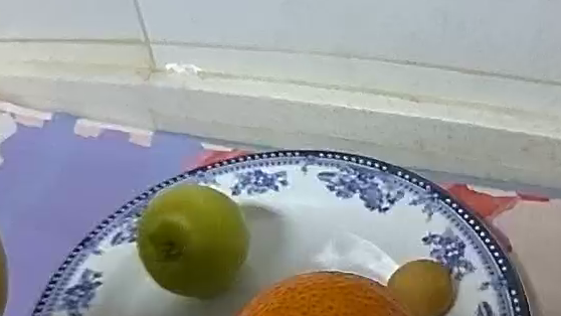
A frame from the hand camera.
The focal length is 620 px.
Query: To push the smaller green fruit at column 193, row 240 away from the small yellow fruit at column 419, row 289, should I put my hand on the left or right side of the smaller green fruit at column 193, row 240, as seen from the camera?
Result: Right.
Query: If a robot correctly reported which side of the smaller green fruit at column 193, row 240 the small yellow fruit at column 419, row 289 is on, what did it report, right or left?
Result: Right.
